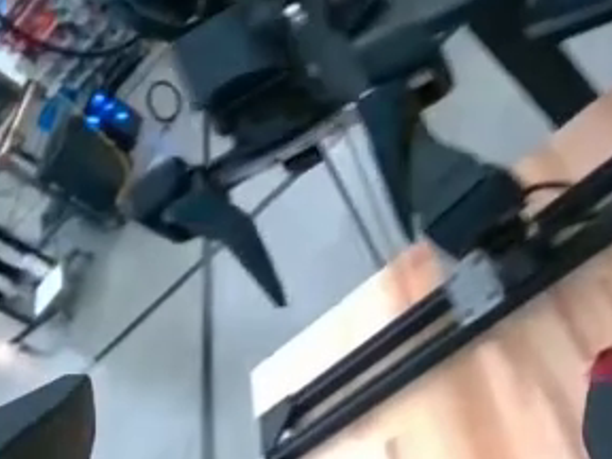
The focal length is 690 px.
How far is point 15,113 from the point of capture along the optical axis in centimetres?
481.3

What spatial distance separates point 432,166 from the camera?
0.612 m

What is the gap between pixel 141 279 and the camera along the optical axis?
3780 mm

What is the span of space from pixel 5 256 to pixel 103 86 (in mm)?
1538

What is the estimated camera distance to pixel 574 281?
653mm

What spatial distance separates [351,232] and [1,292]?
291.7cm

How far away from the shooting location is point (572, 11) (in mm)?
763

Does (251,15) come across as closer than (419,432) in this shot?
Yes

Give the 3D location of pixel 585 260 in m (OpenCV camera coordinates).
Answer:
(0.262, 0.030, 0.656)

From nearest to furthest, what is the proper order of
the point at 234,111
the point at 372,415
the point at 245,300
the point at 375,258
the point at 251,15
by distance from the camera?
the point at 251,15
the point at 234,111
the point at 372,415
the point at 375,258
the point at 245,300

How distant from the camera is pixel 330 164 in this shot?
2.962 metres

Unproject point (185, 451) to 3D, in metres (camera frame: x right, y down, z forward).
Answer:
(-0.462, 0.850, 2.558)

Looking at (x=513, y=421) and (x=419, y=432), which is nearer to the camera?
(x=513, y=421)

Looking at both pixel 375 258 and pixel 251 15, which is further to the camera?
pixel 375 258

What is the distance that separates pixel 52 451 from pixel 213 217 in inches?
11.34

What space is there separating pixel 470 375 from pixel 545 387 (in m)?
0.084

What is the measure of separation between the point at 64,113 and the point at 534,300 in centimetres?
451.7

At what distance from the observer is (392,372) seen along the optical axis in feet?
2.422

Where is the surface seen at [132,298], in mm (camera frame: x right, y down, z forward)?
(-953, 381, 3724)

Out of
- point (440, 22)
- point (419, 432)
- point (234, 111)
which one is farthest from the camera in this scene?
point (440, 22)

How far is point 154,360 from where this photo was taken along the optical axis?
314.5cm

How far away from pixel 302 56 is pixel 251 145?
0.174ft

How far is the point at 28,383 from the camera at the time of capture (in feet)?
13.603
